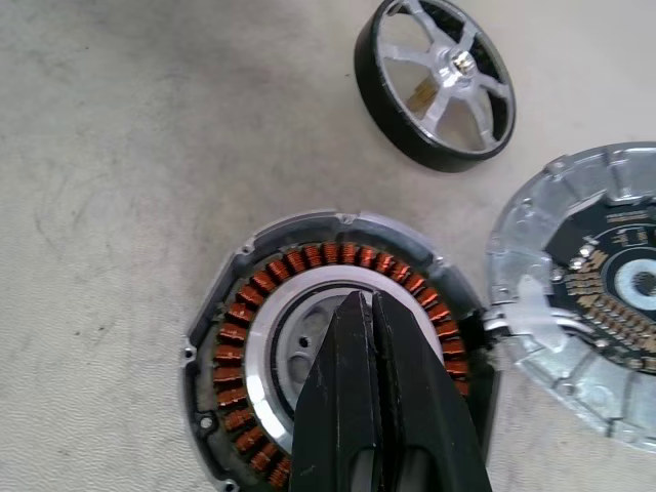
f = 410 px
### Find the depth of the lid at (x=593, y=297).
4.8 in

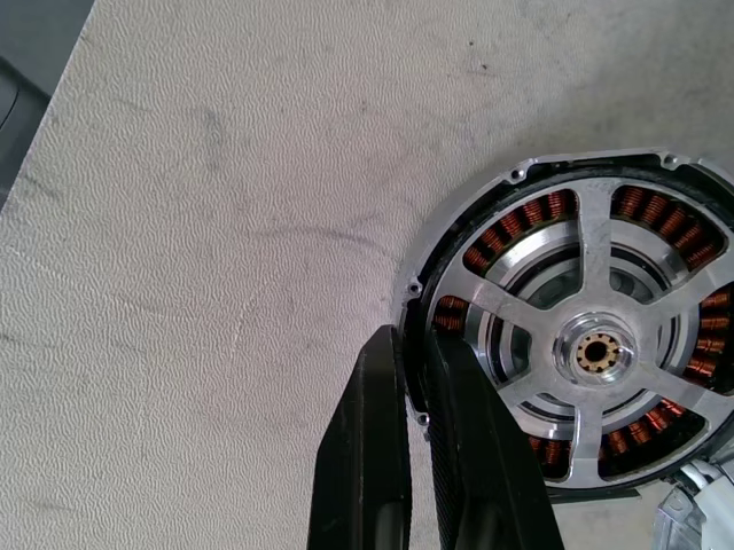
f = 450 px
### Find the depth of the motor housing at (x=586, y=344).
3.6 in

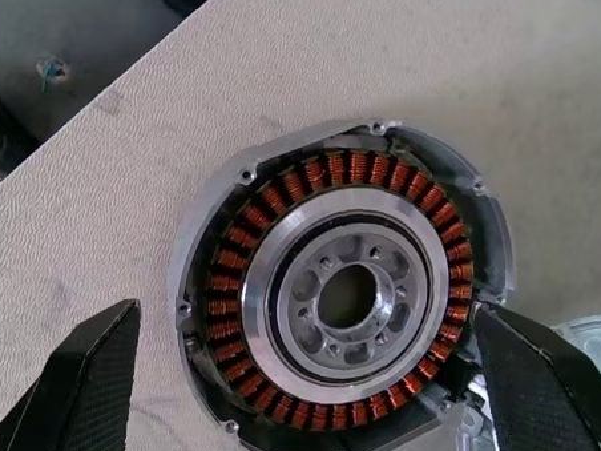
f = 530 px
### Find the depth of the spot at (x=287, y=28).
5.5 in

